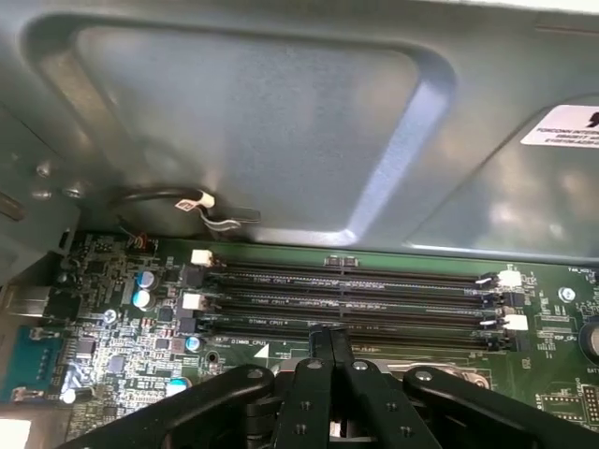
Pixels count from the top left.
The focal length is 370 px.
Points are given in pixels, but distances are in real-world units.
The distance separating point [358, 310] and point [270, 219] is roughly 62 millimetres.
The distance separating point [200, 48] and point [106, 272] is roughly 141 millimetres.
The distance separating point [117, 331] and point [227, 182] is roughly 95 millimetres.
